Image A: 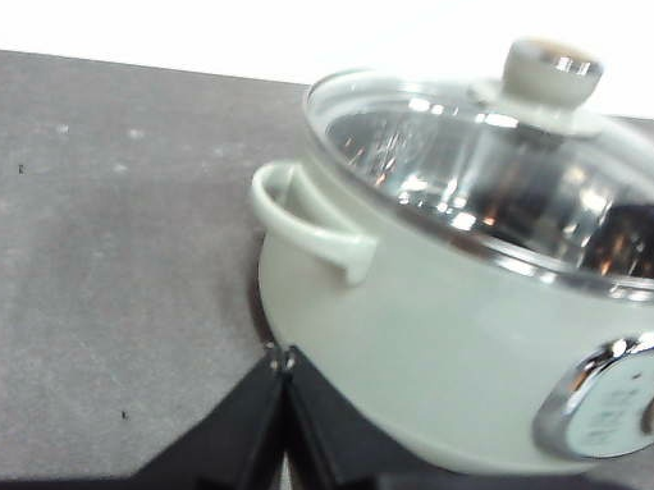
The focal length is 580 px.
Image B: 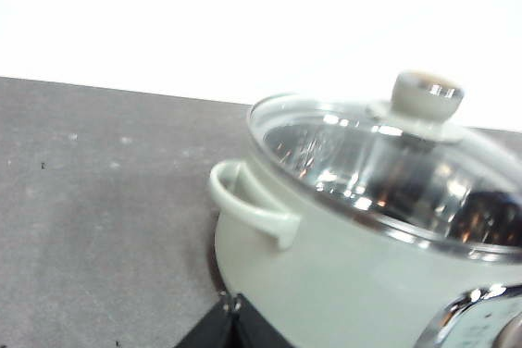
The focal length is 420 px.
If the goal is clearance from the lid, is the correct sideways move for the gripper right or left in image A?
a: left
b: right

a

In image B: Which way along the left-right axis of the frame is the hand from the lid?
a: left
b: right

a

